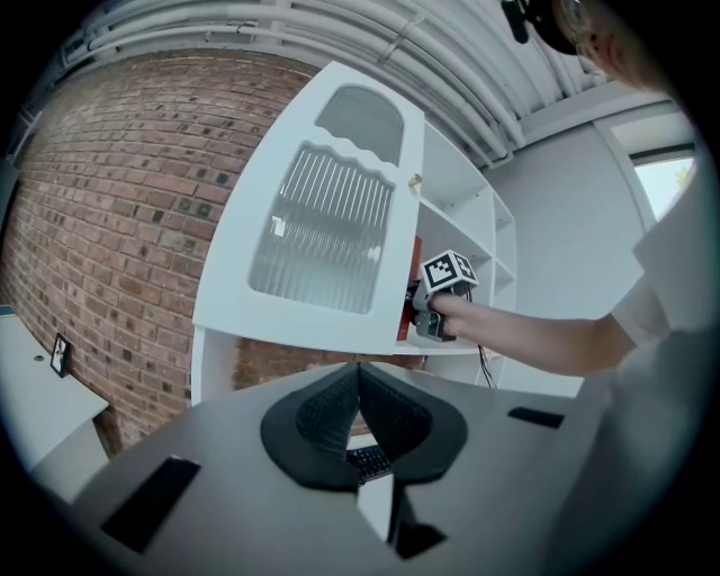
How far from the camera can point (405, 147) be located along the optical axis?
1.005ft

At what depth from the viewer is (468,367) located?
0.487 metres

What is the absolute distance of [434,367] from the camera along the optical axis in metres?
0.609

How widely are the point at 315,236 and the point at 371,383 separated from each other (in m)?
0.211

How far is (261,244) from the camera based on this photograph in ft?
0.679

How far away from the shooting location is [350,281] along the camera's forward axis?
0.261 m

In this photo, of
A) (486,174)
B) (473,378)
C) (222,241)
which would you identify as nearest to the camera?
(222,241)

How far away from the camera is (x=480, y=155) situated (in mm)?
929

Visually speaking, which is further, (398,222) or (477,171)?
(477,171)

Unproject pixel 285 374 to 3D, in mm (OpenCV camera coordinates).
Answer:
(-237, 283, 480)

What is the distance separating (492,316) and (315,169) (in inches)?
15.30

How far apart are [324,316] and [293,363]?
366mm

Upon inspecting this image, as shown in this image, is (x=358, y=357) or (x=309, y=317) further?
(x=358, y=357)

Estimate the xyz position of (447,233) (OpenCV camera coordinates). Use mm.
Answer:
(251, -149, 443)

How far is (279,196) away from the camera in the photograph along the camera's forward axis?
0.216 metres

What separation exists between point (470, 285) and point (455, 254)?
6.5 centimetres

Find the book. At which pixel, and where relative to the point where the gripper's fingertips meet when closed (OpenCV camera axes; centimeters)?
[415, 264], offset (12.3, -10.2, 27.4)

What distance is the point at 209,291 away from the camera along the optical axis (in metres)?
0.171
